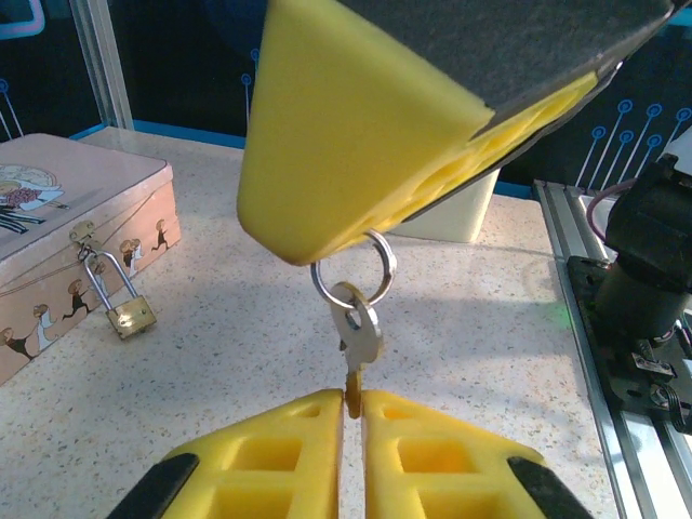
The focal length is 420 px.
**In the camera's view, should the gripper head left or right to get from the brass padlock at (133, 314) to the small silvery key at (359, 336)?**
right

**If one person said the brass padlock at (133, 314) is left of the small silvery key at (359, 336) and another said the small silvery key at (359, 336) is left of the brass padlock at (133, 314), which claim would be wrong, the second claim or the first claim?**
the second claim

